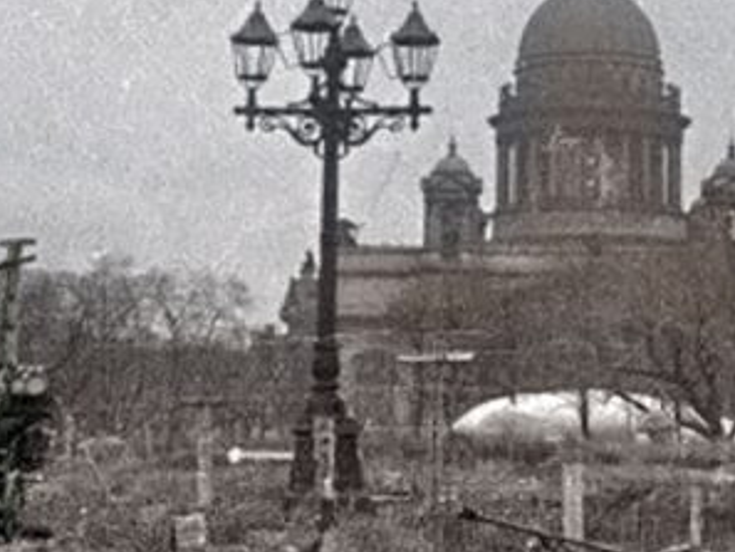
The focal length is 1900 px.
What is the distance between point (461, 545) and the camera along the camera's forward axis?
16757mm

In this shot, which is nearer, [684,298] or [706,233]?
[684,298]

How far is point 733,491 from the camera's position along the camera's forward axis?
2328cm

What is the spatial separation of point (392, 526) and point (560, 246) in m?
47.9

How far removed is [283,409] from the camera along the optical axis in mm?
44402

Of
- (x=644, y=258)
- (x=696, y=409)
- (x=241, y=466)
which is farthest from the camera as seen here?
(x=644, y=258)

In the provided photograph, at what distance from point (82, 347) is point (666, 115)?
110 feet

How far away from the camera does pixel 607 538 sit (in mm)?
20622

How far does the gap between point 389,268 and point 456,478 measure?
38010 mm

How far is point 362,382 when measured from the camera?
2159 inches

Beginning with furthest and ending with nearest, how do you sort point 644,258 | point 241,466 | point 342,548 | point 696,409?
1. point 644,258
2. point 696,409
3. point 241,466
4. point 342,548

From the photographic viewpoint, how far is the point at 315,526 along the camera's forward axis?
49.5 ft

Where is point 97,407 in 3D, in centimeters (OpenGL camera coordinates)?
(-573, -279, -4140)

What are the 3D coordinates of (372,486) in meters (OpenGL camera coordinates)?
(0.06, -2.24, -20.49)

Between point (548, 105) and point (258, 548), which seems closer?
point (258, 548)

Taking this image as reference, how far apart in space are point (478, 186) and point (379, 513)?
177 ft

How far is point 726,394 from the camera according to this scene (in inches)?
1490

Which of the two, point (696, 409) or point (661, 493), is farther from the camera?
point (696, 409)

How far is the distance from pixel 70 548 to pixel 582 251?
45329 millimetres

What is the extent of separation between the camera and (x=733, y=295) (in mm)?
40775

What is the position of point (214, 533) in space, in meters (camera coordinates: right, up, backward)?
(-1.30, -2.20, -16.56)

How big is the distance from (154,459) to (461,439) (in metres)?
5.10

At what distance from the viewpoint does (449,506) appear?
58.2 feet
